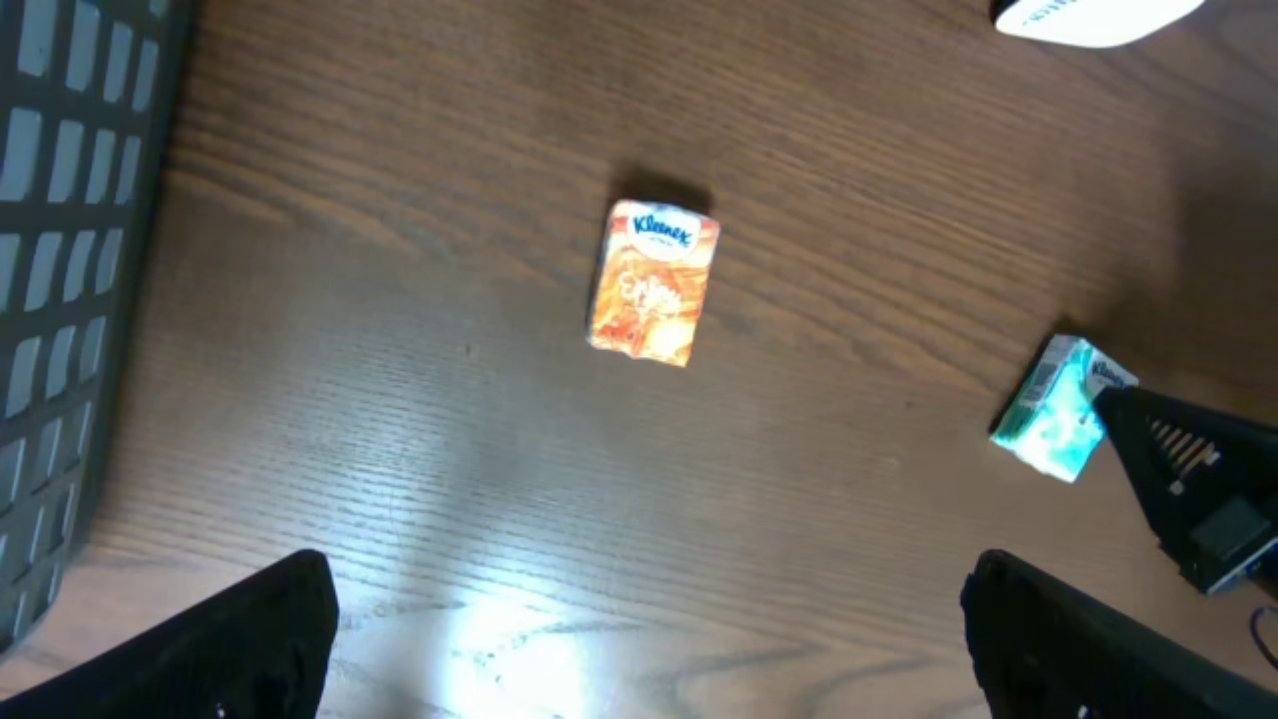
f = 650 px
### Reading this image like a line of English text, which would you reach first, the green packet at (1049, 432) or the orange packet at (663, 238)?
[A] the green packet
[B] the orange packet
B

### Which would survive longer if the image were gradually cropped from the left: the green packet at (1049, 432) or the orange packet at (663, 238)?
[A] the green packet
[B] the orange packet
A

